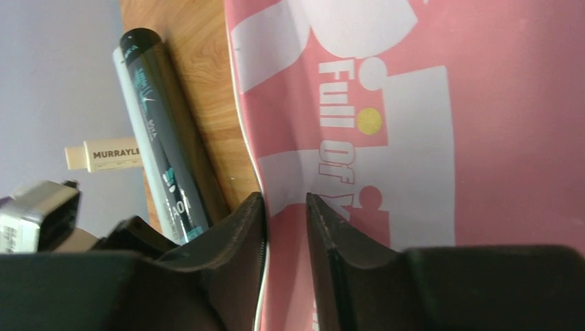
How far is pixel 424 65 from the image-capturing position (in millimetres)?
104

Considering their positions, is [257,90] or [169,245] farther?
[169,245]

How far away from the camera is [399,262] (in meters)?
0.035

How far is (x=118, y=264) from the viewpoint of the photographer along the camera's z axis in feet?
0.110

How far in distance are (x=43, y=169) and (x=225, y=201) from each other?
0.585 m

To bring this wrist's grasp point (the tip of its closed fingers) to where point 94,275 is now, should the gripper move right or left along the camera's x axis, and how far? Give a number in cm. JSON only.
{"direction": "left", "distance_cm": 1.6}

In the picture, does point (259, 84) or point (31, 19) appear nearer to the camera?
point (259, 84)

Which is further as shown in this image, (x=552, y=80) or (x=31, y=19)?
(x=31, y=19)

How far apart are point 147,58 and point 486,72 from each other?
0.454m

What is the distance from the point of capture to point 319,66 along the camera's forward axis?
0.435ft

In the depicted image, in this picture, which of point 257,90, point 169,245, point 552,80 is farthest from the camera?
point 169,245

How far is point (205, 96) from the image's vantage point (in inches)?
15.43

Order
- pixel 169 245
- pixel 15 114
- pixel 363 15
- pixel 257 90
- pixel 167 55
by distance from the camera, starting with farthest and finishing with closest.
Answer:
pixel 15 114
pixel 167 55
pixel 169 245
pixel 257 90
pixel 363 15

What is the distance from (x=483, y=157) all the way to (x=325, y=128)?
6.3cm

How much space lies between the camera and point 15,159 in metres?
0.658

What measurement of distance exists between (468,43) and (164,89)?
1.313ft

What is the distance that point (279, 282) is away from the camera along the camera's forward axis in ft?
0.480

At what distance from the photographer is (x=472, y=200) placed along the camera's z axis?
9.9 cm

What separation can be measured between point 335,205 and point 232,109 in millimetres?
232

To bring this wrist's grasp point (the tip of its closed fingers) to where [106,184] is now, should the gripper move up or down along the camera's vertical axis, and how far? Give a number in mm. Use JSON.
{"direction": "down", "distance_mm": 36}

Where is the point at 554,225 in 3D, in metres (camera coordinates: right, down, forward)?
(0.078, 0.018, 0.086)

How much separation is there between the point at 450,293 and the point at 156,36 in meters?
0.536

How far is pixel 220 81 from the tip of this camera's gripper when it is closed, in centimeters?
24.6

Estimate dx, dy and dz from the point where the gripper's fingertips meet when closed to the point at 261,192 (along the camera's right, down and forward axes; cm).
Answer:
(-0.7, -0.5, -1.4)

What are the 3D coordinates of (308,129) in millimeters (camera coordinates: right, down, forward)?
(9, -16, 141)

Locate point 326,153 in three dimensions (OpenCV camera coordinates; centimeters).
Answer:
(1.7, -0.5, 13.7)

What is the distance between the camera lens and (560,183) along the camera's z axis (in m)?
0.084
